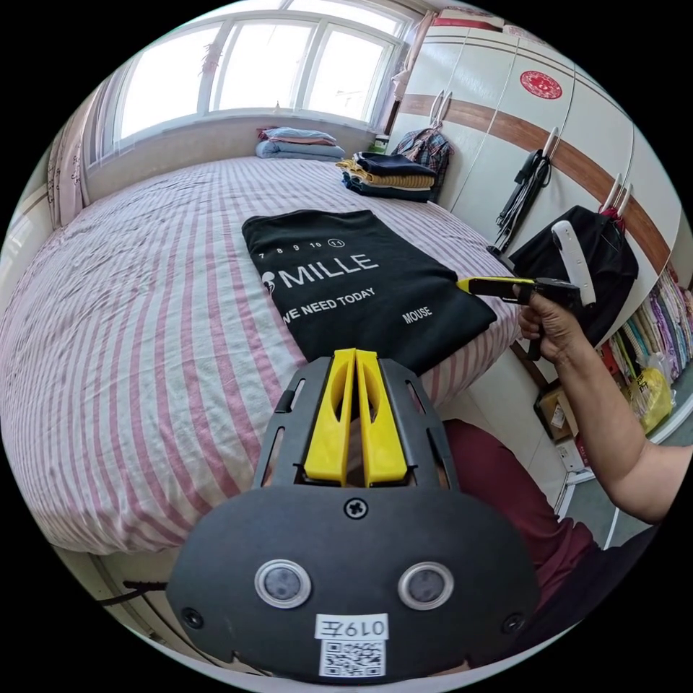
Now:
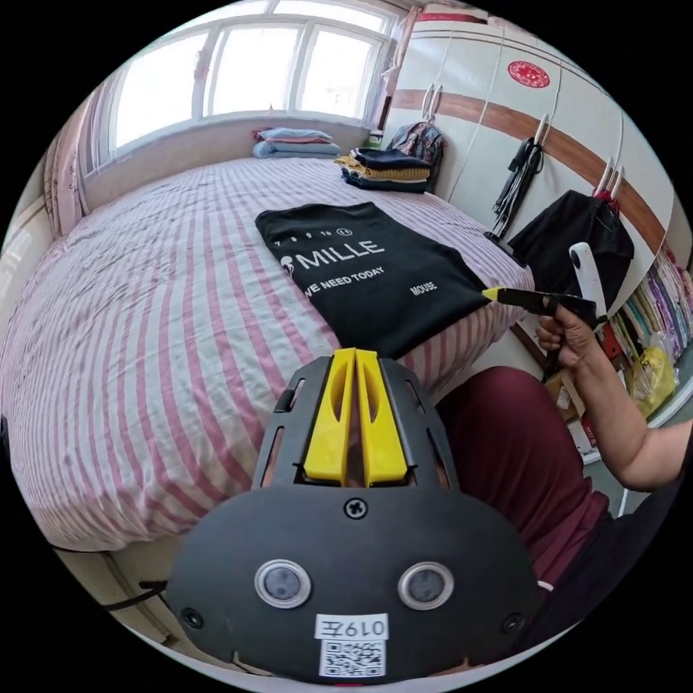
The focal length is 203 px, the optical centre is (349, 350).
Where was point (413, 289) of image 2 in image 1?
[405, 316]
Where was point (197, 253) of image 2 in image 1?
[179, 261]
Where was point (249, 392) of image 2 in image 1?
[214, 435]
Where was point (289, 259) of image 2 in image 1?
[271, 275]
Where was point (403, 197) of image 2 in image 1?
[404, 205]
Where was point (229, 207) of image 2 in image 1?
[220, 210]
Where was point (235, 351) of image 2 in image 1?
[202, 386]
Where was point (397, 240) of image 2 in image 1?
[393, 254]
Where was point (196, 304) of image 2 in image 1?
[170, 324]
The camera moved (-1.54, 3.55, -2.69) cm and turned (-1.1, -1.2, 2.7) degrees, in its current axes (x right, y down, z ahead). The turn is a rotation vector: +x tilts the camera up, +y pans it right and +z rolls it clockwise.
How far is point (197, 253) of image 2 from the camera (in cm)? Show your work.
Match in image 1: (179, 261)
Lens distortion: too large to triangulate
Depth: about 28.9 cm
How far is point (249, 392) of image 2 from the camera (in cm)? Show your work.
Match in image 1: (214, 435)
Lens distortion: too large to triangulate
Depth: about 17.2 cm
